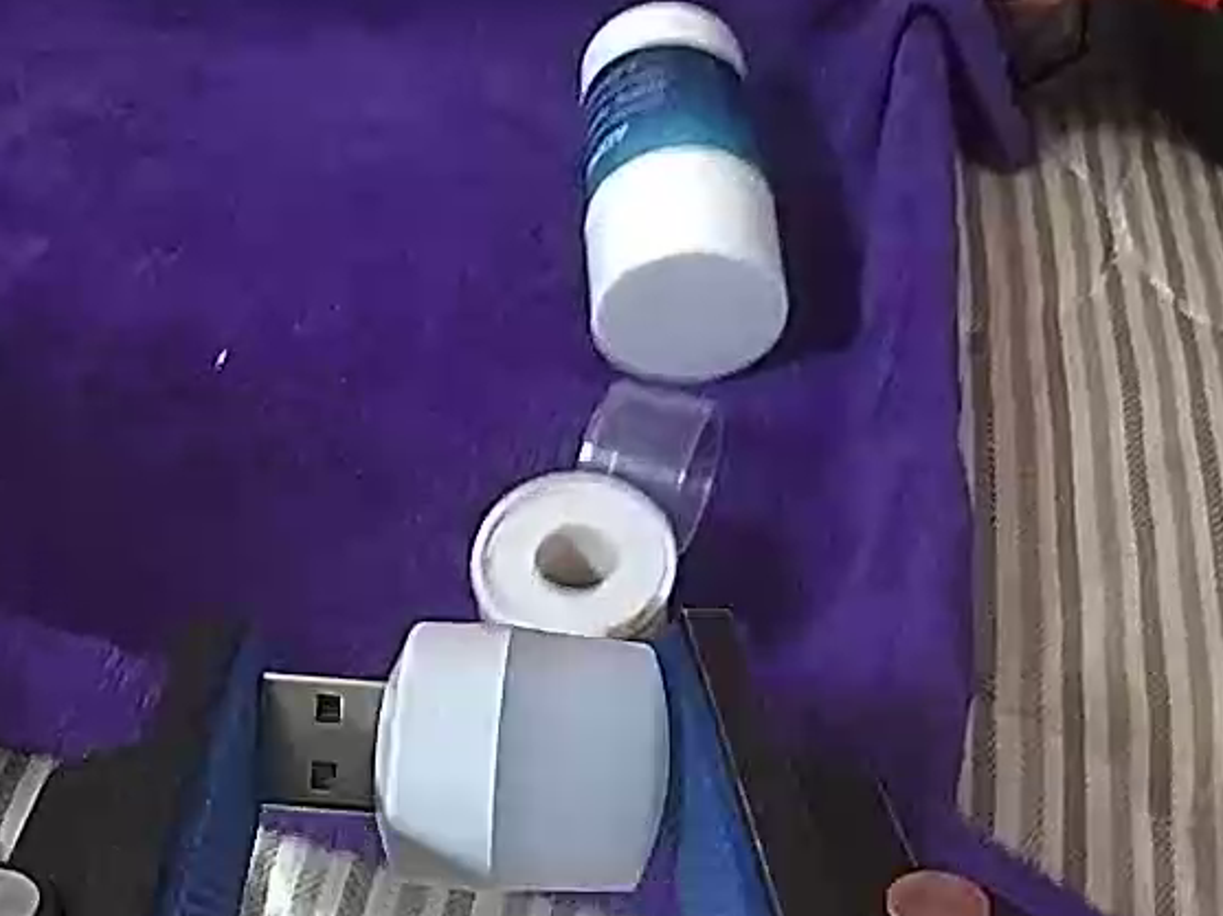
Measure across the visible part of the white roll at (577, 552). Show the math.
Real size: about 3.0 cm
Opposite edges: (474, 541), (677, 564)
Apparent size = sqrt((677 - 474)^2 + (564 - 541)^2) = 204 px
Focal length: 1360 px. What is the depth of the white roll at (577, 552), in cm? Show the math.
Distance from the camera = focal length * real size / apparent size = 1360 * 3.0 / 204 = 20.0 cm
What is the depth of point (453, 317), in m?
0.27
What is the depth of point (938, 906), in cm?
7.5
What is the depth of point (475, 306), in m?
0.27
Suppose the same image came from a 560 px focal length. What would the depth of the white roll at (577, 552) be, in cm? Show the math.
Distance from the camera = focal length * real size / apparent size = 560 * 3.0 / 204 = 8.2 cm
